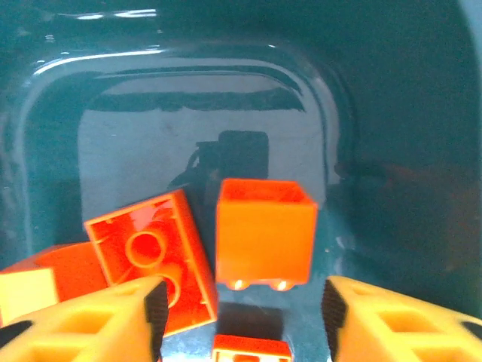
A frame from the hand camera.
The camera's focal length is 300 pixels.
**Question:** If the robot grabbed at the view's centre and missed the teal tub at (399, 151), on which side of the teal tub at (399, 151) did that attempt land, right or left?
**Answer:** left

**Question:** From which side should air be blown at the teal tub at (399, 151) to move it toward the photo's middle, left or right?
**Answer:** right

